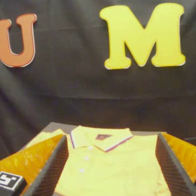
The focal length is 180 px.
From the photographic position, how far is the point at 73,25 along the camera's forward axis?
2.490ft

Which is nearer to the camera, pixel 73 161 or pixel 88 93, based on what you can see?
pixel 73 161

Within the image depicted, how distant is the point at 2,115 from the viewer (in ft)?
3.498

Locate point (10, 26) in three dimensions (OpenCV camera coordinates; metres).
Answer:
(-0.499, -0.423, 0.805)

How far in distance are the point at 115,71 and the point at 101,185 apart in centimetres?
62.9

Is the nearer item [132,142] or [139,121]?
[132,142]

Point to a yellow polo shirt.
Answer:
(111, 172)

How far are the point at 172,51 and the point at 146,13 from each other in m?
0.224

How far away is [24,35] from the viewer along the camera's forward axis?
820mm

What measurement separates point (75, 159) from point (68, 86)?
0.598 metres

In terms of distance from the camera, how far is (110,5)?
2.187 ft

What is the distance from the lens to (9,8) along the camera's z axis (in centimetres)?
76.5

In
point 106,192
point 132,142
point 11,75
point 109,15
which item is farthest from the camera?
point 11,75

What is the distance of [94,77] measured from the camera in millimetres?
856

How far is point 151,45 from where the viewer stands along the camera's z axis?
714 mm

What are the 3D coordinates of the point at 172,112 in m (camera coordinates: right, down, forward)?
(0.383, 0.102, 0.860)

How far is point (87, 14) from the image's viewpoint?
0.711 metres

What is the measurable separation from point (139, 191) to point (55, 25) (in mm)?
831
